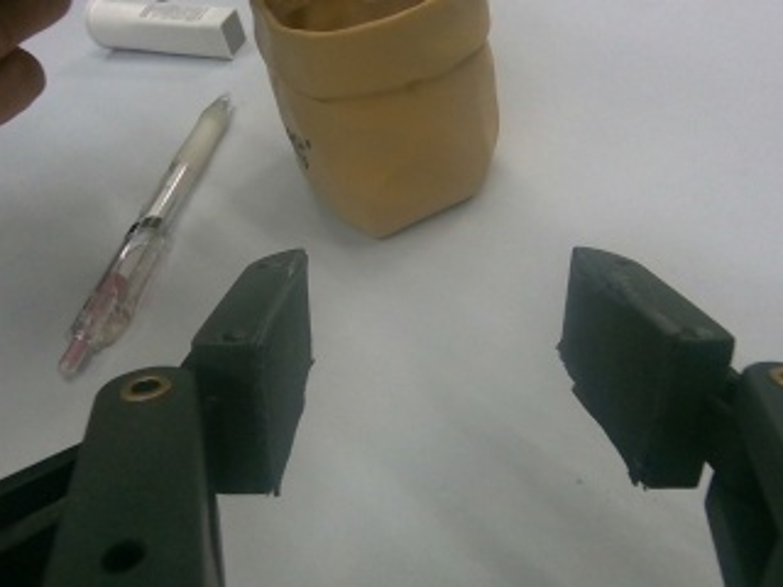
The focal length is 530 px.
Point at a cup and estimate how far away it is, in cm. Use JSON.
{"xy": [385, 111], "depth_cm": 14.8}
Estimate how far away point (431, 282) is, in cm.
17.6
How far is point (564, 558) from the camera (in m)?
0.12
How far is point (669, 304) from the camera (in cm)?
7.9
